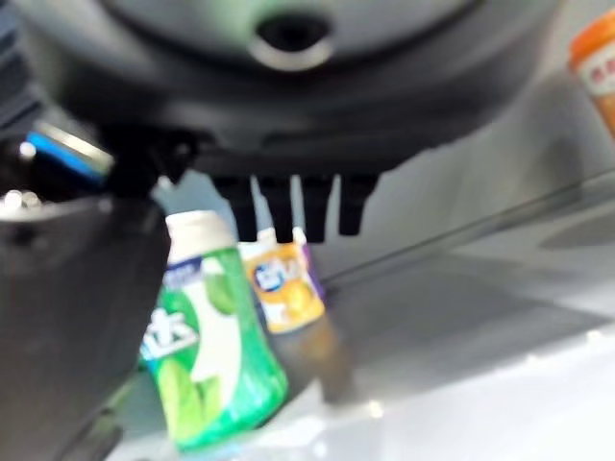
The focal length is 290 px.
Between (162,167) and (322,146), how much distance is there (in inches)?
1.49

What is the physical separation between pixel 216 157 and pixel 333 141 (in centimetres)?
3.0

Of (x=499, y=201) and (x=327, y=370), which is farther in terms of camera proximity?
(x=499, y=201)

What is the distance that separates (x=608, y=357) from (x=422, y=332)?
2.58 inches

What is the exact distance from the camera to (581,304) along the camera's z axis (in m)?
0.10

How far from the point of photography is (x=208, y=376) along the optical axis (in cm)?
11.2

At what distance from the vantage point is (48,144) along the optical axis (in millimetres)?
56

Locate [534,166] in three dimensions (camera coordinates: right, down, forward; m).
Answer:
(0.251, -0.082, 0.320)

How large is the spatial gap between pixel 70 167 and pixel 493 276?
7.60 inches

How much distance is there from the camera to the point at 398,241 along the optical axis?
0.34m

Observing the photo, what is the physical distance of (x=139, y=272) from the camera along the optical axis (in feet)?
0.21

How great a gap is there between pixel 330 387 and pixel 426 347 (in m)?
0.04

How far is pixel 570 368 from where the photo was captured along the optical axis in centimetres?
7.3

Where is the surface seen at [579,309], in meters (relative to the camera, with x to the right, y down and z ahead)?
(0.088, 0.022, 0.093)

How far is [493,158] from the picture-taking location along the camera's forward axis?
1.059 ft

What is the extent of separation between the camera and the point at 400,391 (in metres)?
0.09

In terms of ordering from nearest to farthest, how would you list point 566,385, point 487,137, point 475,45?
point 475,45
point 566,385
point 487,137

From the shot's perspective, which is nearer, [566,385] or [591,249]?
[566,385]

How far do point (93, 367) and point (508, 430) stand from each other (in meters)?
0.10

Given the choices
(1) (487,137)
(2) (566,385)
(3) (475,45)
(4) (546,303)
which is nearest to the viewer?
(3) (475,45)

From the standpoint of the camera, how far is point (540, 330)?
0.09m

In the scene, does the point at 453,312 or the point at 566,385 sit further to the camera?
the point at 453,312

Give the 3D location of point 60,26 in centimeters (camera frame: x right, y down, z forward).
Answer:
(-3.5, -3.1, 4.1)
